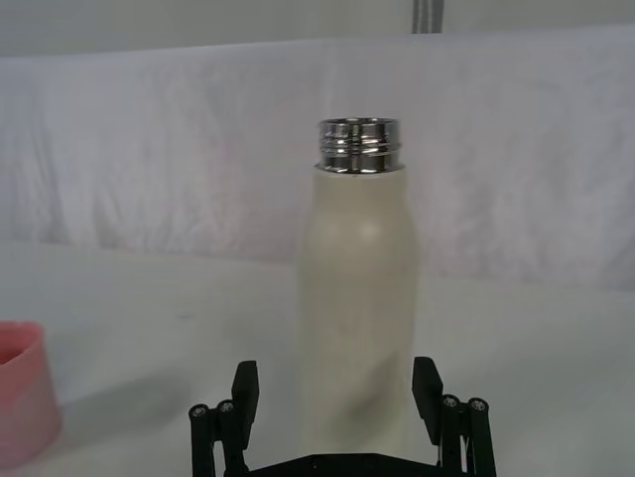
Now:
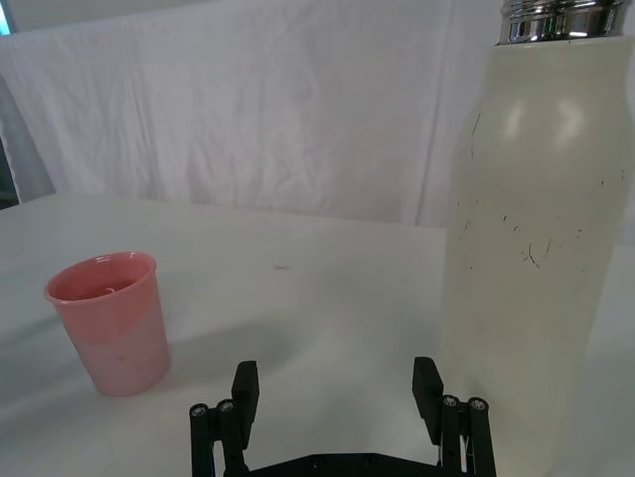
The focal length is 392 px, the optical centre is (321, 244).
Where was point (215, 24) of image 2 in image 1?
[121, 74]
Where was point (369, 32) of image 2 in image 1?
[269, 94]
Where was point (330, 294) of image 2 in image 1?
[230, 342]
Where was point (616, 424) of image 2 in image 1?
hidden
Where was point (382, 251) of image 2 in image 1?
[282, 296]
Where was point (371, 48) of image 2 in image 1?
[271, 108]
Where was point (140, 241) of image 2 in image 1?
[37, 293]
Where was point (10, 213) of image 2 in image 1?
out of view
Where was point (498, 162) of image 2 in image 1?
[322, 259]
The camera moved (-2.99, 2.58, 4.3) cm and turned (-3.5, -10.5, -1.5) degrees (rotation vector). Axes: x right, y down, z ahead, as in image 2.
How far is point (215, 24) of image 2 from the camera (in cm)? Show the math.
Match in image 1: (121, 74)
Lens distortion: small
Corrected for the turn = (121, 74) rotated by (3.5, 10.5, 1.5) degrees = (205, 54)
Shift in y = 54 − 24 = 30 px
Pixels from centre = 54 − 244 = -190 px
Depth = (focal length × move down − pixels from centre × move ahead) ÷ shift = (392 × 2.58 − (-190) × 4.3) ÷ 30 = (1011.36 − (-817)) ÷ 30 = 1828.36 ÷ 30 = 60.9 cm
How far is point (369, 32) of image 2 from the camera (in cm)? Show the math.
Match in image 1: (269, 94)
Lens distortion: small
Corrected for the turn = (269, 94) rotated by (3.5, 10.5, 1.5) degrees = (345, 67)
Shift in y = 67 − 32 = 35 px
Pixels from centre = 67 − 244 = -177 px
Depth = (focal length × move down − pixels from centre × move ahead) ÷ shift = (392 × 2.58 − (-177) × 4.3) ÷ 35 = (1011.36 − (-761.1)) ÷ 35 = 1772.46 ÷ 35 = 50.6 cm
